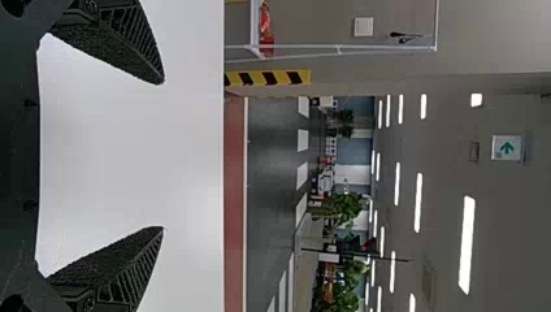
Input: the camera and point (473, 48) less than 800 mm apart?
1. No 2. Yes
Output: 1
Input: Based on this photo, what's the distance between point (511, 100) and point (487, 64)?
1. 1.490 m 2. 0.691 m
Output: 1
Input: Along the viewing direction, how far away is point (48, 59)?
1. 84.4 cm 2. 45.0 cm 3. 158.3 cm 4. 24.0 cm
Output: 4
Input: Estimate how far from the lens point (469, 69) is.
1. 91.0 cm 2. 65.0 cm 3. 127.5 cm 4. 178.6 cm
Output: 4
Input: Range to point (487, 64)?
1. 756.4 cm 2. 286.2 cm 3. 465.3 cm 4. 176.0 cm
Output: 4
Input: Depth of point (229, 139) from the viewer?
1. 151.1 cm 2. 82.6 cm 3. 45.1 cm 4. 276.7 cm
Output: 4
